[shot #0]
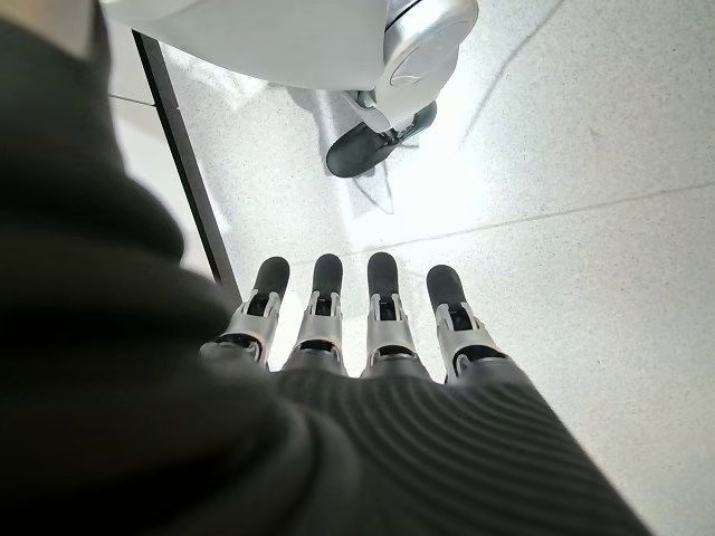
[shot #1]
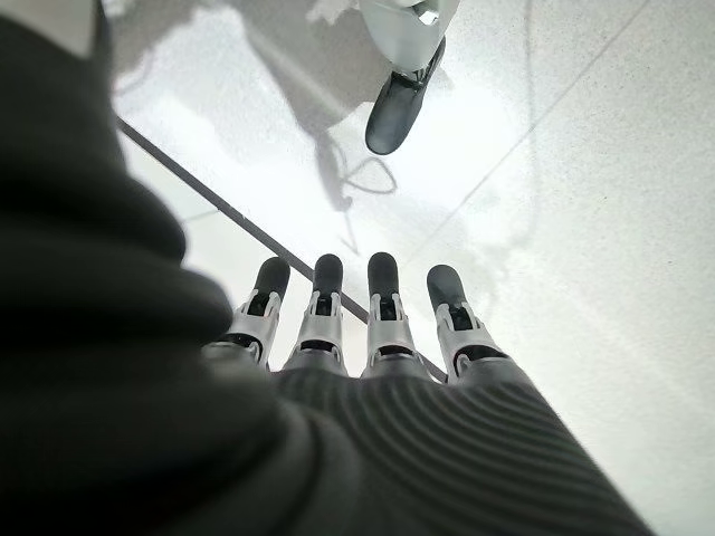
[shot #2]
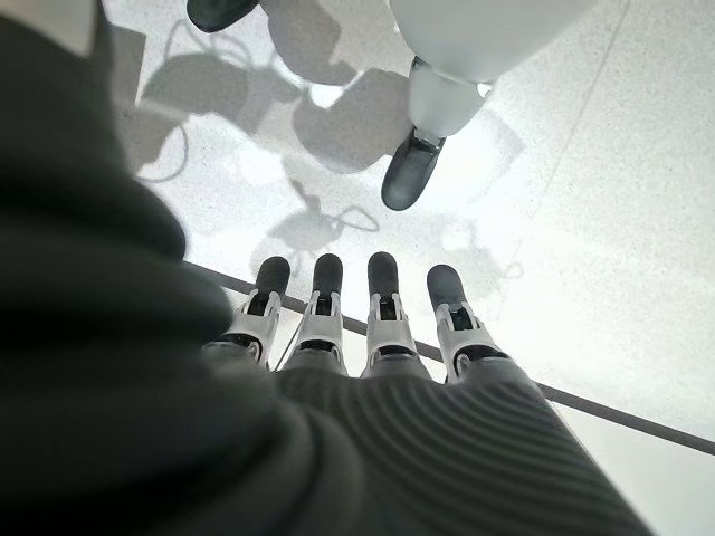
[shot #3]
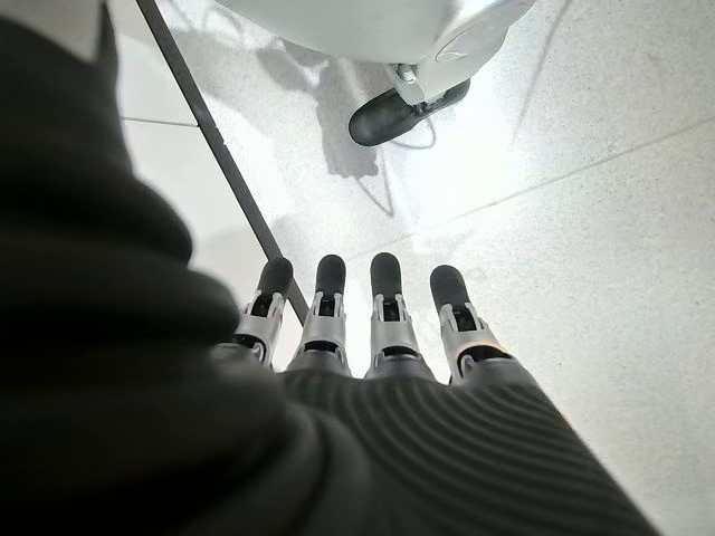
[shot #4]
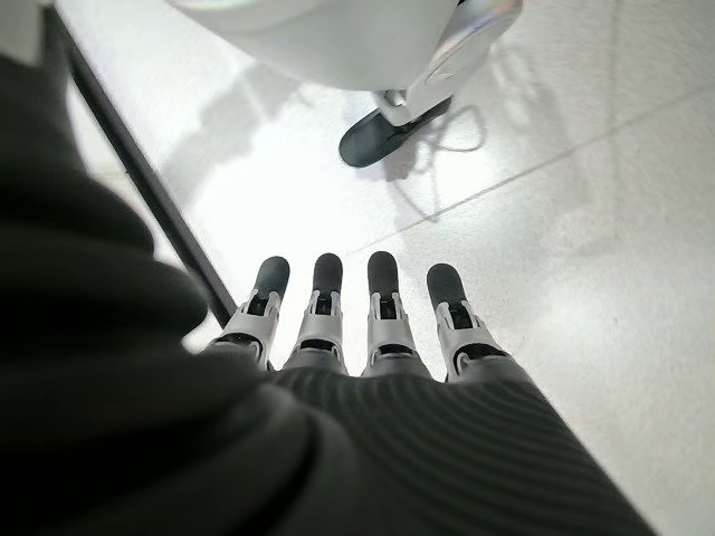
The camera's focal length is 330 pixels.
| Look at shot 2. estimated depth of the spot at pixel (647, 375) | 22 in |
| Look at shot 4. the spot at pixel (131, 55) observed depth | 23 in |
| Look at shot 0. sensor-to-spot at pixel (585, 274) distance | 20 in |
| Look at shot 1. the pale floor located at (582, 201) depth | 20 in |
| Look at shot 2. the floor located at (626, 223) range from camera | 20 in |
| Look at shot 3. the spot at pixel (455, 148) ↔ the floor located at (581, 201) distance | 8 in |
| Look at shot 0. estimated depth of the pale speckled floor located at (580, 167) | 19 in |
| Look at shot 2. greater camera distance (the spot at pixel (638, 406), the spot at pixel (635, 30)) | the spot at pixel (638, 406) |
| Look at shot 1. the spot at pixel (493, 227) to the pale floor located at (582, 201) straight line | 5 in |
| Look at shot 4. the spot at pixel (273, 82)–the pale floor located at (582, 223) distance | 20 in |
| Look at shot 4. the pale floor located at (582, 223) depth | 19 in |
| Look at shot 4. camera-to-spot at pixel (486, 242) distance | 20 in |
